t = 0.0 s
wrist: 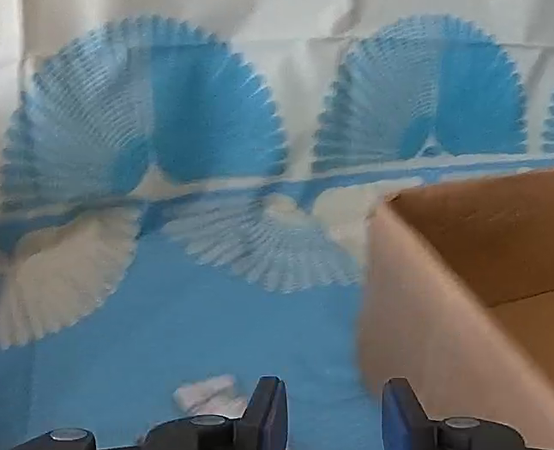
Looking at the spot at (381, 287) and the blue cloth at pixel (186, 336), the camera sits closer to the spot at (381, 287).
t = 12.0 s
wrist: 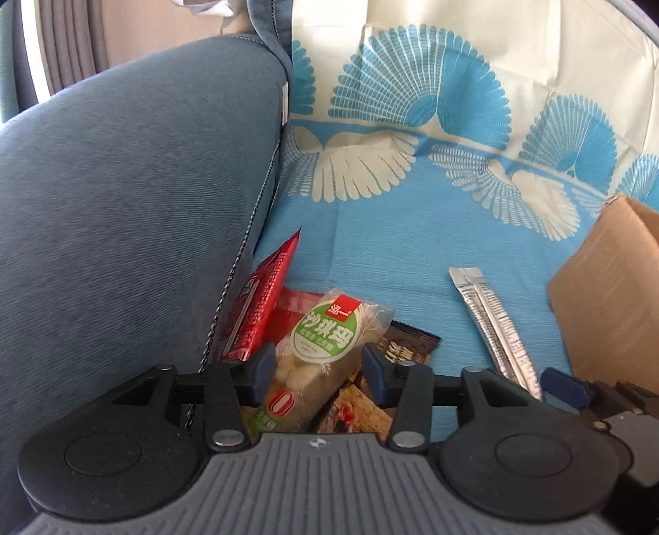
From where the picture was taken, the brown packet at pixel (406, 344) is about 19.3 cm away.
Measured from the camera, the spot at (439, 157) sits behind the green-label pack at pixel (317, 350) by 21.5 cm.
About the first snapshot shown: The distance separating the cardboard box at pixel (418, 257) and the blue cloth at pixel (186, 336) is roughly 21.1 cm.
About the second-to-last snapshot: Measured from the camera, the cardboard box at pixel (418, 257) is 31.4 cm away.
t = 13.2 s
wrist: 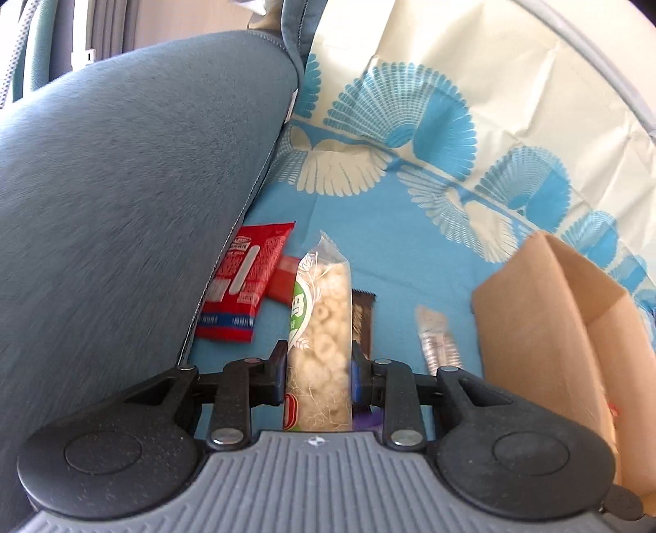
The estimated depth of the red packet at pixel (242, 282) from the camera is 25.8 cm.
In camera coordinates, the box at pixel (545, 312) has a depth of 22.7 cm.
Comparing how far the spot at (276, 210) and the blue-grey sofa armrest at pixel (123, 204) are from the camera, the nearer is the blue-grey sofa armrest at pixel (123, 204).
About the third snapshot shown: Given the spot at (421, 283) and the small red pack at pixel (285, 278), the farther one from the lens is the spot at (421, 283).
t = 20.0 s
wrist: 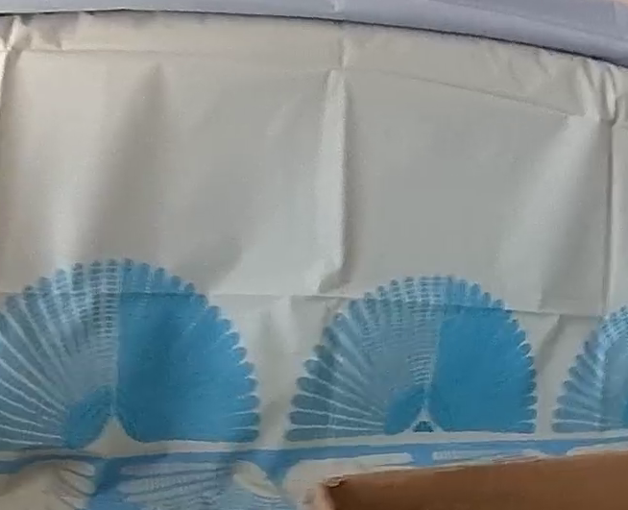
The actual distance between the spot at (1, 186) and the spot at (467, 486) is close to 44.0 cm.
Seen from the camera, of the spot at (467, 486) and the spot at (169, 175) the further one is the spot at (169, 175).
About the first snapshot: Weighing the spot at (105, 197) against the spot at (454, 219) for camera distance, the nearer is the spot at (454, 219).
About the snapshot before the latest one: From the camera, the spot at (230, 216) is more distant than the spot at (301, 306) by 10.8 cm.
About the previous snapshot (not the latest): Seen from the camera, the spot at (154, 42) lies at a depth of 50.6 cm.
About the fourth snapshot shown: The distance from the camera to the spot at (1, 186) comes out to 56.6 cm.
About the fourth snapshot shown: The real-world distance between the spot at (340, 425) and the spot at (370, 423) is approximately 3.1 cm.
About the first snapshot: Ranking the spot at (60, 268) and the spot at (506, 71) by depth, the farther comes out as the spot at (506, 71).
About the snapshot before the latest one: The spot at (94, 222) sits 9.1 cm from the camera.
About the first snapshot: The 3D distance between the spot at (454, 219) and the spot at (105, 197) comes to 30.6 cm.
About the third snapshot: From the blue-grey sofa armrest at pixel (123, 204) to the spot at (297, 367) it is 9.9 cm.
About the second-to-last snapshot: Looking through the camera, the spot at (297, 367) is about 12.1 cm away.
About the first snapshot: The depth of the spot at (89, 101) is 53.3 cm.
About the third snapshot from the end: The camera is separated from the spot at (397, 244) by 27.7 cm.
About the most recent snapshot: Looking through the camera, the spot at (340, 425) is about 64.5 cm away.
